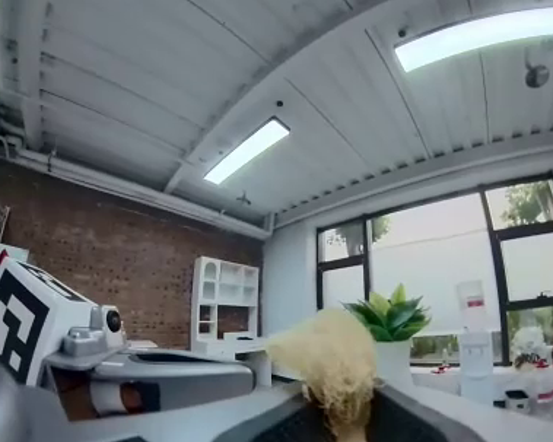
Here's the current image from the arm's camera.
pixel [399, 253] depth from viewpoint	2.6 m
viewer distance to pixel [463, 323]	1.3 m
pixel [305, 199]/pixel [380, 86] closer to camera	Pixel [380, 86]
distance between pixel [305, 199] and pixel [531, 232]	3.2 m
